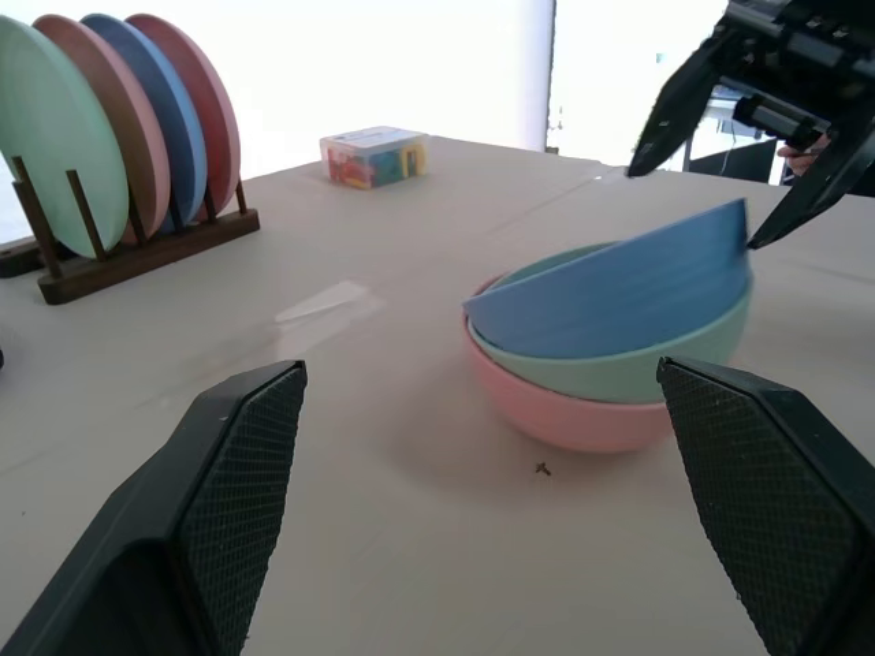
Determine the physical width of the blue bowl near x=615, y=294.
[A] 82 millimetres
[B] 43 millimetres
[C] 159 millimetres
B
what is distance between the green bowl near x=613, y=377 and the pink bowl near x=554, y=417
[A] 35 millimetres
[B] 72 millimetres
A
I'd like the distance from the camera to the blue bowl near x=615, y=294.
[A] 213 millimetres
[B] 434 millimetres
A
